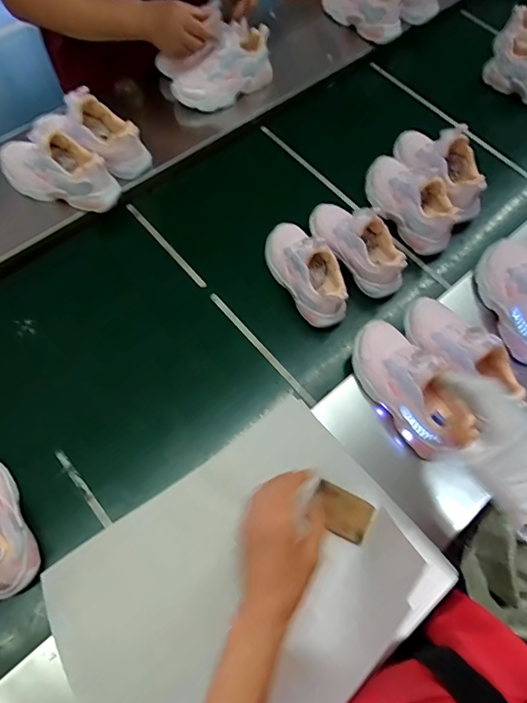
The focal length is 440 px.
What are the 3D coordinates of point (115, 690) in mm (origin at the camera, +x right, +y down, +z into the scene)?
(-163, 374, 489)

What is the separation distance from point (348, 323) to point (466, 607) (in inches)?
16.05

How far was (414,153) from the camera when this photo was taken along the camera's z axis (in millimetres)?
795

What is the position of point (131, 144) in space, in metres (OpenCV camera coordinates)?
(-0.214, -0.335, 0.718)

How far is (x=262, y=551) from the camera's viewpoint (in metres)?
0.403

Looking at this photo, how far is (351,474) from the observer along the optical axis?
0.568m

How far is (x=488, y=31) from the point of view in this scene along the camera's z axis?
0.964 meters

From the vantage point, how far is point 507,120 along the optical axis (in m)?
1.045

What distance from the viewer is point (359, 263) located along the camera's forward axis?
697 mm

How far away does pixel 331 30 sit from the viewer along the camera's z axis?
37.38 inches

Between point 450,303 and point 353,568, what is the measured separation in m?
0.453

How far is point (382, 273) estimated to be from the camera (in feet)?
2.257

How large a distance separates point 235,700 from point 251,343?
44.6cm

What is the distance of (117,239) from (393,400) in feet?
1.683

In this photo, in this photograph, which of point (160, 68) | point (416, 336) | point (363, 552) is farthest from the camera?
point (160, 68)

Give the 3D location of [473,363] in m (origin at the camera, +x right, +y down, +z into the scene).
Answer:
(0.263, 0.014, 0.556)

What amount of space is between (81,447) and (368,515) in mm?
390

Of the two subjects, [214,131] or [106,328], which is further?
[214,131]

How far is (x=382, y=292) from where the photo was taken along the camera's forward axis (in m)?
0.705

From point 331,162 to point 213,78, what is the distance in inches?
10.30

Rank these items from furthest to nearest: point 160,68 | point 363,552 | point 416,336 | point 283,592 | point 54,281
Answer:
point 160,68
point 54,281
point 416,336
point 363,552
point 283,592

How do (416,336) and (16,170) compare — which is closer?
(416,336)

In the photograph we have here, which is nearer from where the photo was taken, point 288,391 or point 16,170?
point 288,391
